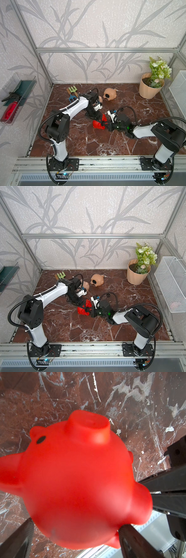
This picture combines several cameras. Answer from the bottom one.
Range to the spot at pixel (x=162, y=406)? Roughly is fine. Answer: 209 mm
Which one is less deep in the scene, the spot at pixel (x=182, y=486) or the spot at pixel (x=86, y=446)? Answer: The spot at pixel (x=86, y=446)
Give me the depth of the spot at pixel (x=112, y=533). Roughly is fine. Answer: 77 mm
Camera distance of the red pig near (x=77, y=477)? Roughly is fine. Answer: 62 mm
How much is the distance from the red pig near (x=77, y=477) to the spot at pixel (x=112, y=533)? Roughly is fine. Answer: 47 mm
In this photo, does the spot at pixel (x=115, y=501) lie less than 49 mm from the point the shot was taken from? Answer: Nope
